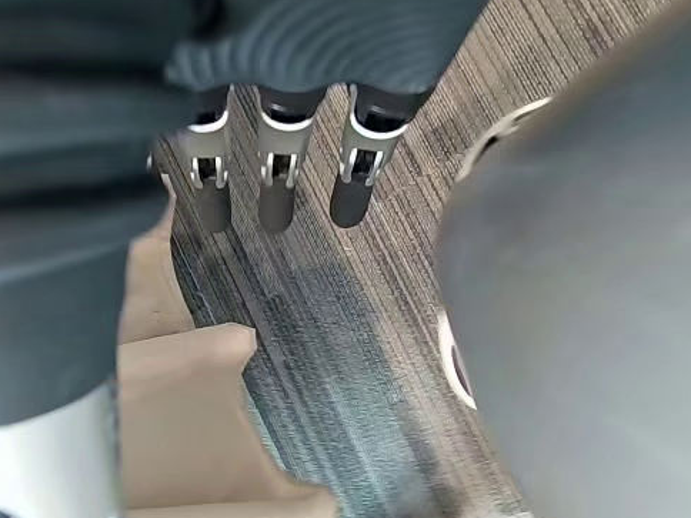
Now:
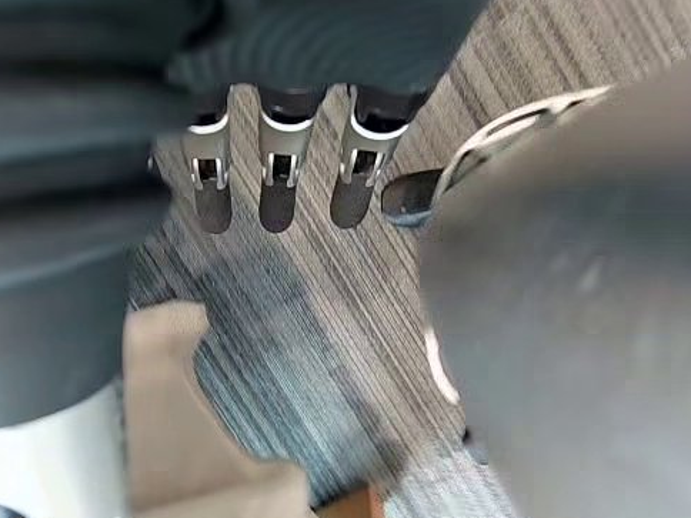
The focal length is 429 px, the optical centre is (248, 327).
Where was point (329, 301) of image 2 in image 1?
[397, 333]
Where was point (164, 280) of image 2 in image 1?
[242, 299]
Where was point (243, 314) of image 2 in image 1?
[310, 338]
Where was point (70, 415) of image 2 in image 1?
on the gripper
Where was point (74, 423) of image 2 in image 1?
on the gripper
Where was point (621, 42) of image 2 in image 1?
out of view
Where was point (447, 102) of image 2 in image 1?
hidden
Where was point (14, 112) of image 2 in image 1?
on the gripper
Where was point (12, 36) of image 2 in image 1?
on the gripper
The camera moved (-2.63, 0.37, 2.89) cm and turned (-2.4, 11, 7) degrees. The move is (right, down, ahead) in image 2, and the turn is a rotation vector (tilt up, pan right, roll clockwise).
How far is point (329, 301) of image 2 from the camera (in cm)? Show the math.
Match in image 1: (397, 333)
Lens distortion: small
Without the rotation = (397, 333) rotated by (2.4, -11, -7) degrees = (308, 303)
Parallax in x = 308 - 329 = -21 px
Pixels from centre = 308 - 248 = 60 px
Depth = (focal length * move right - pixels from centre * move ahead) / parallax = (429 * (-2.63) - 60 * 2.89) / (-21) = (-1128.27 - 173.4) / (-21) = -1301.67 / (-21) = 62.0 cm
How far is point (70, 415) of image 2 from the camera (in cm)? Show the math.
Match in image 1: it moves with the camera, so can't triangulate
Depth ≈ 6.9 cm
